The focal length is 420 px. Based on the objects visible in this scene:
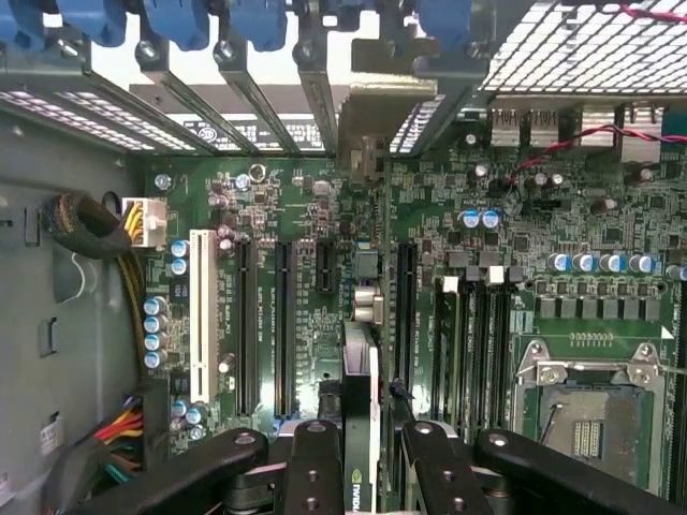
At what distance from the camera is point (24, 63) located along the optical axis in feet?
0.35

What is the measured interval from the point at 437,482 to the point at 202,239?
16.2 cm

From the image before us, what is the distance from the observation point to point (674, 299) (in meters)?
0.21

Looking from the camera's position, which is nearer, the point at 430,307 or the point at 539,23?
the point at 539,23

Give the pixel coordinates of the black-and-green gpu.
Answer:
[359,377]

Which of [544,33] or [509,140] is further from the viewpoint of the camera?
[509,140]

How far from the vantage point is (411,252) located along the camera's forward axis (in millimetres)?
206

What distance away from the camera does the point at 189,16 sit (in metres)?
0.09

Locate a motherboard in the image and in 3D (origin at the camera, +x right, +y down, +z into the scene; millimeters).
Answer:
(601, 215), at (131, -24, 211)

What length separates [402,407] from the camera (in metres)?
0.13

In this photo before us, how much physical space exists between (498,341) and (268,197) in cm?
13.8

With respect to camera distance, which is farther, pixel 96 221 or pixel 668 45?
pixel 96 221

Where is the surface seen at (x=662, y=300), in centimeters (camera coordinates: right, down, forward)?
(16.3, 2.0, 21.2)

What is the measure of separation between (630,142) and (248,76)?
0.16m

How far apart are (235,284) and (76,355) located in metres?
0.08

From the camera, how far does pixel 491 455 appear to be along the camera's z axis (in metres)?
0.09

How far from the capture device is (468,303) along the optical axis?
0.21 metres

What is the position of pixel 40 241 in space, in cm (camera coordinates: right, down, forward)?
(-11.5, -0.8, 15.9)

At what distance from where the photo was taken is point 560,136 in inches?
7.63
